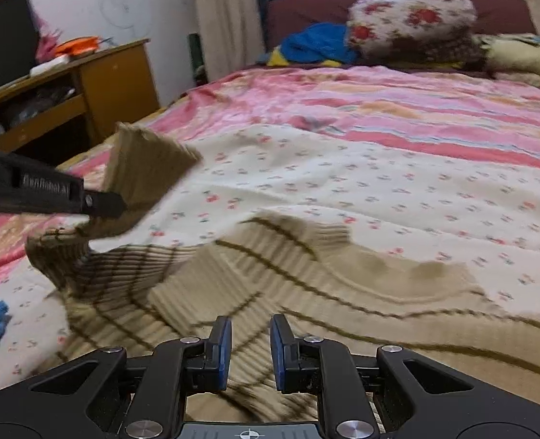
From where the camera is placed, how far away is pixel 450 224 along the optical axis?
34.1cm

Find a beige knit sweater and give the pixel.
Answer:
[346, 290]

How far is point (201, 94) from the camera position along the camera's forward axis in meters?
1.036

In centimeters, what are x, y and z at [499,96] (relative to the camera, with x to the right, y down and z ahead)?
(56.3, -30.6, 71.0)

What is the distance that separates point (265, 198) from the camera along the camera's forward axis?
417 mm

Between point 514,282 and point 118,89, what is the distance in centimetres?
140.9

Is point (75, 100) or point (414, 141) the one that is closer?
point (414, 141)

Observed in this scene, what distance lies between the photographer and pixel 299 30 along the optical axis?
1943 mm

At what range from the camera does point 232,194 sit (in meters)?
0.423

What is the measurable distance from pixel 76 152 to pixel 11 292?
1.077 m

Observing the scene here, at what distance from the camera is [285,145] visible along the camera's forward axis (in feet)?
1.683

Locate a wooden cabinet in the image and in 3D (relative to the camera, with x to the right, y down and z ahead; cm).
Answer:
(105, 82), at (-62.3, -53.4, 120.4)

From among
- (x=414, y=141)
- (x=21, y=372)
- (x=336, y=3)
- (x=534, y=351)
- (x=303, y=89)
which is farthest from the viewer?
(x=336, y=3)

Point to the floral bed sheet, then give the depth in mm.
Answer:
(442, 193), 391 mm

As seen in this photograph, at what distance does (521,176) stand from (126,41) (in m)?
2.096

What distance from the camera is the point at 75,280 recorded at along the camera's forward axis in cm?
28.9

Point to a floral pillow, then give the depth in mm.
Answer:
[409,19], 1293 mm

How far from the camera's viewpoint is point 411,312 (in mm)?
241

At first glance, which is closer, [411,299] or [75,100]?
[411,299]

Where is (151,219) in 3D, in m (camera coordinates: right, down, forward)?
(-0.134, -0.001, 0.394)

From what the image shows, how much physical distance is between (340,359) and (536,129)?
68.7 cm
